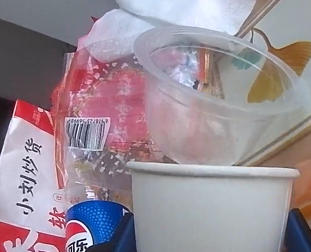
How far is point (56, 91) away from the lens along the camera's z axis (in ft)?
0.897

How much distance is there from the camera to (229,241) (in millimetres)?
85

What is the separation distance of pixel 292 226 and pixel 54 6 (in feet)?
3.477

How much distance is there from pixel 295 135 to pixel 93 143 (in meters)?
0.151

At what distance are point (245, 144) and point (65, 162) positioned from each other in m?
0.153

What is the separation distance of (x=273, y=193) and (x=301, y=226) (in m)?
0.019

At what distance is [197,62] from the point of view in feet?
0.672

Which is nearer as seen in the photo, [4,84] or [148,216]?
[148,216]

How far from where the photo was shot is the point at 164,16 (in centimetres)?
21.5

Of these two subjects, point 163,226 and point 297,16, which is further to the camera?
point 297,16

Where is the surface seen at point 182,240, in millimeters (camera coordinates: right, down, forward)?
(8, 37, 89)

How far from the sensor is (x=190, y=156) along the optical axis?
0.553 ft

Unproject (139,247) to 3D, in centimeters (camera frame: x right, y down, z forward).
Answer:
(-0.7, 4.5, 10.2)

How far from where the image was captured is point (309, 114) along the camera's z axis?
0.127 m

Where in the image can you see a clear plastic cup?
[213,104]

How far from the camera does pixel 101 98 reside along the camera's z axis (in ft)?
0.763

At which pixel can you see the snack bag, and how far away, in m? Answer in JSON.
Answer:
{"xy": [24, 179], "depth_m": 0.260}

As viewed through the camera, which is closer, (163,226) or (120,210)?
(163,226)

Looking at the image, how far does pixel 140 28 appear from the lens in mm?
238
